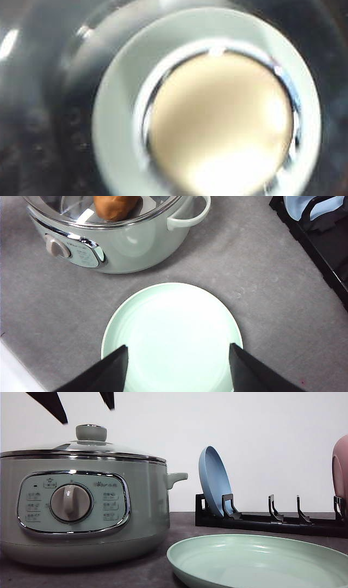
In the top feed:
<question>Is the knob seen at x=217, y=122's width under 2 centimetres?</question>
<answer>No</answer>
